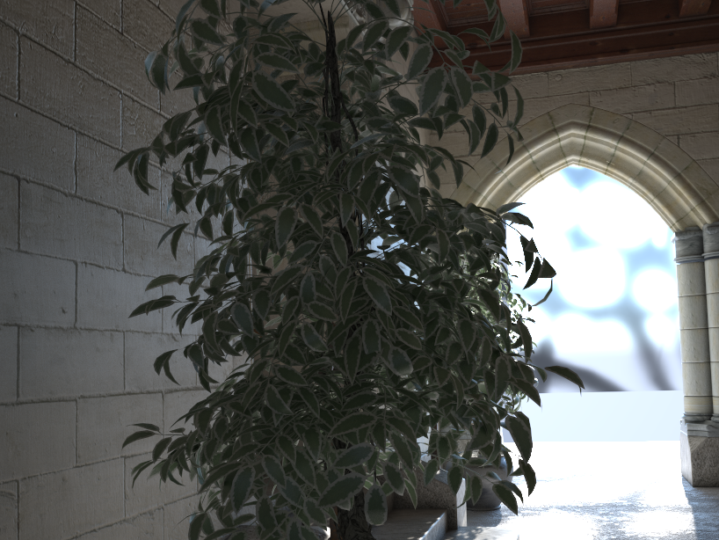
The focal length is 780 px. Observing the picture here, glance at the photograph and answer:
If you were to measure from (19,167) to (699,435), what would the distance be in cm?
485

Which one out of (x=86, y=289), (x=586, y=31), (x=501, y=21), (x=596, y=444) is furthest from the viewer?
(x=596, y=444)

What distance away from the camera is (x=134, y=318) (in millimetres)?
1790

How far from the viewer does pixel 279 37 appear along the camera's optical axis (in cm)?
116

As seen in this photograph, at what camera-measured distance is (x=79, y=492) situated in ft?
5.09

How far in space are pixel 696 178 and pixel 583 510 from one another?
7.94 feet

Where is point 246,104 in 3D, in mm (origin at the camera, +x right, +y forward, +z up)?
(-166, 1169, 243)

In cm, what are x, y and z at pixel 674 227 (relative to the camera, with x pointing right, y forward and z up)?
(223, 548, 30)

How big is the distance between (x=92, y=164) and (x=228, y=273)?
1.64ft

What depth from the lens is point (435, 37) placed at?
555cm

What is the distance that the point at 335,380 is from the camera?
4.67ft

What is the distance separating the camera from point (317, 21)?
3.83m

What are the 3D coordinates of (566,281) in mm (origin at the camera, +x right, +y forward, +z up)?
(1942, 7252, -112)

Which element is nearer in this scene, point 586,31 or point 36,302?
point 36,302

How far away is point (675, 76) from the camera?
17.7 feet

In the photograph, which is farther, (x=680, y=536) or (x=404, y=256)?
(x=680, y=536)

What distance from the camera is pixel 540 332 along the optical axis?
726 centimetres

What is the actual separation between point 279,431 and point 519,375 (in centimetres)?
40

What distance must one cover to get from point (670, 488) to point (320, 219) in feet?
15.3

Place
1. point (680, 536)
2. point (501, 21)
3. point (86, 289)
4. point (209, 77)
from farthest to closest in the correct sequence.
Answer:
point (680, 536) > point (86, 289) > point (501, 21) > point (209, 77)

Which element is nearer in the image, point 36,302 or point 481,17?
point 36,302

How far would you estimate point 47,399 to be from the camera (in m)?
1.48

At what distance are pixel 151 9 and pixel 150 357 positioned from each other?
857mm
